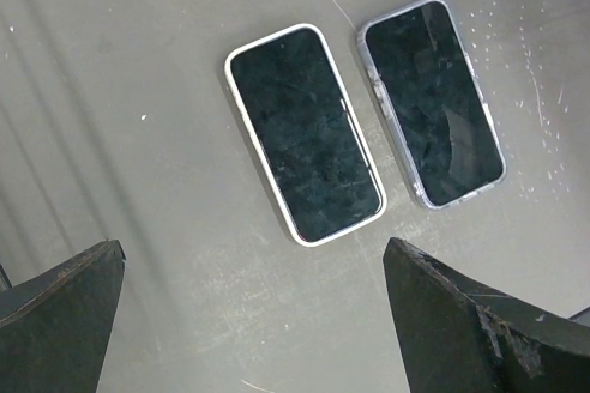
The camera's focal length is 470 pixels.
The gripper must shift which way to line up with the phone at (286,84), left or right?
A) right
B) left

A) right

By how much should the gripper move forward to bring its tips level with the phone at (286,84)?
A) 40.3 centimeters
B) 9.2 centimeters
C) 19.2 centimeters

C) 19.2 centimeters

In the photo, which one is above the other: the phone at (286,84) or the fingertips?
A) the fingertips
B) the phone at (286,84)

B) the phone at (286,84)

